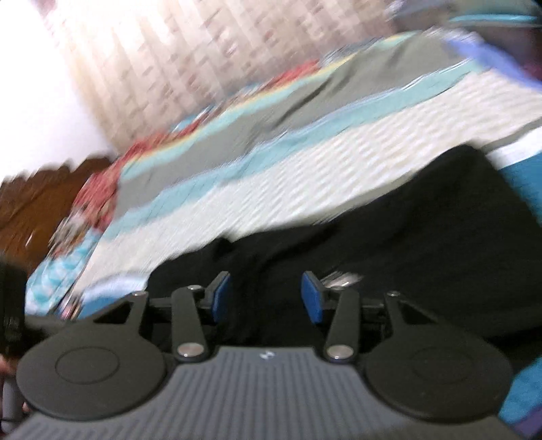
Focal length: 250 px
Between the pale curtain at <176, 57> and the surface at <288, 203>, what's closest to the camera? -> The surface at <288, 203> is the nearer one.
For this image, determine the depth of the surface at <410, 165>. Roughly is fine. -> 11 inches or so.
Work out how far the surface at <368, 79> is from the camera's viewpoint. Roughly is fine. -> Close to 21 inches.
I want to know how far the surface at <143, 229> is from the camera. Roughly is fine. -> About 28 inches.
